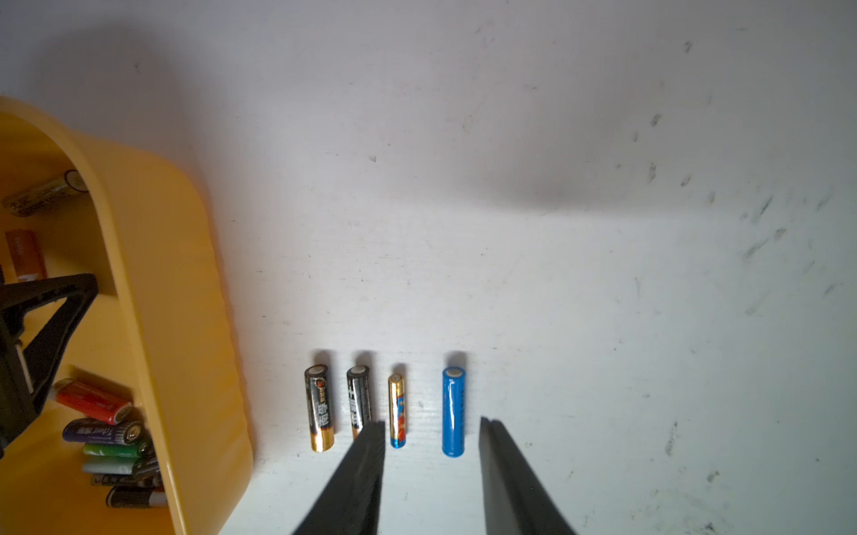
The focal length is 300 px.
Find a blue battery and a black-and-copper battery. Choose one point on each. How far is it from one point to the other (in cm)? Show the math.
Blue battery: pixel (453, 374), depth ≈ 17.5 cm
Black-and-copper battery: pixel (317, 372), depth ≈ 18.2 cm
Gap in the image plane ≈ 8.2 cm
Depth gap = 18.2 - 17.5 = 0.7 cm
Total distance = √(gap in the image plane² + depth gap²) = √(8.2² + 0.7²) = 8.2 cm
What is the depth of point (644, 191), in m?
0.159
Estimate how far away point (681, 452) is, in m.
0.179
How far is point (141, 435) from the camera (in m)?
0.207
